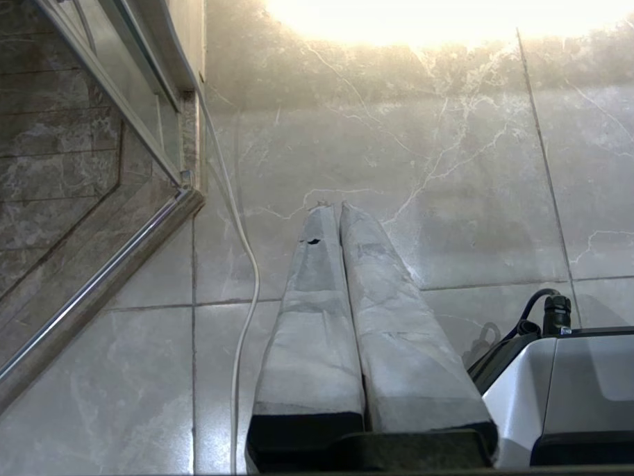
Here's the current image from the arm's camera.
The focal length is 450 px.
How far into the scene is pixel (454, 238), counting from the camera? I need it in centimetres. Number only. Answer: 71.2
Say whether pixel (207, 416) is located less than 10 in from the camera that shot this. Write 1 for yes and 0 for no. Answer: 0
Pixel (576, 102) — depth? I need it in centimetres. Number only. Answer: 78.5
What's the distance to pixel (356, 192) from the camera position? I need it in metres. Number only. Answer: 0.726
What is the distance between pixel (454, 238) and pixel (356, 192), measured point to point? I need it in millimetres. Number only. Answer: 169
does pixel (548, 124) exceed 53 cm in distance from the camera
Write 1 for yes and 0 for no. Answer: 1
